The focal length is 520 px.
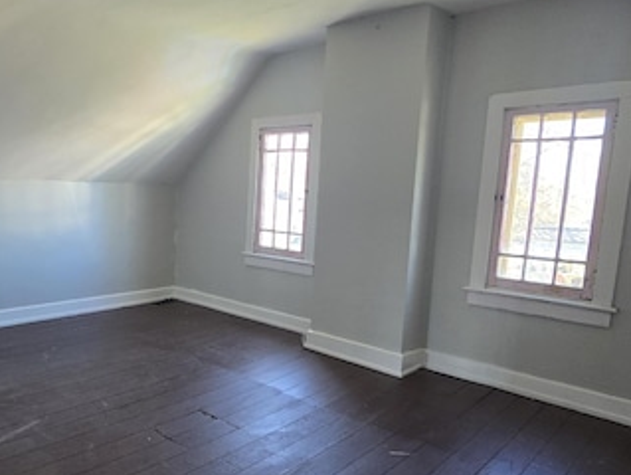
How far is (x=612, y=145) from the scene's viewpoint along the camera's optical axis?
3542mm

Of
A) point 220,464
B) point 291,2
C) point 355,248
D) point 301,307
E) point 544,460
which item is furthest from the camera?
point 301,307

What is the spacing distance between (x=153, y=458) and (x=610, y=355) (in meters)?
2.77

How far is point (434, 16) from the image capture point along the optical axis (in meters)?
3.83

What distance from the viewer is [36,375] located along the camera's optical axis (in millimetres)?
3210

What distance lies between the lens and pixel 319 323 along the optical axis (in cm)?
433

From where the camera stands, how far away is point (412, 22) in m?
3.82

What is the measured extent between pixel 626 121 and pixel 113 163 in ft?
12.9

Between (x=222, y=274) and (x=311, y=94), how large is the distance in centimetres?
203

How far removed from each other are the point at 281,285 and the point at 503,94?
2.40m

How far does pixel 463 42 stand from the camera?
4002 millimetres

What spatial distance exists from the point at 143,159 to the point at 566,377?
3949 mm

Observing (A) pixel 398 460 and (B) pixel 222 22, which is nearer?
(A) pixel 398 460

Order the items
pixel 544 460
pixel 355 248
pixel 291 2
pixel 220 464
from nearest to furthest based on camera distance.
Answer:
pixel 220 464
pixel 544 460
pixel 291 2
pixel 355 248

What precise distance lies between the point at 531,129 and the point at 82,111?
10.7 feet

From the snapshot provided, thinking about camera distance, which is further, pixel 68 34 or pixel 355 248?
pixel 355 248

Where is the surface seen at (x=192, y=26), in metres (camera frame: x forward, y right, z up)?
(3.78, -0.93, 1.53)

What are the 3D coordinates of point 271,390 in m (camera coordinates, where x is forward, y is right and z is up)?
(3.41, -0.32, -1.02)

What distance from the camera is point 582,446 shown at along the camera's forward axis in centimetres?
310

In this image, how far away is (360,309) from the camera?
4.10m

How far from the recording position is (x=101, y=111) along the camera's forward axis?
4.14 meters

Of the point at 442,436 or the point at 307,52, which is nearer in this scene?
the point at 442,436

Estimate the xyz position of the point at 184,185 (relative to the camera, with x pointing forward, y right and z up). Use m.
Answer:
(5.78, -1.52, 0.59)
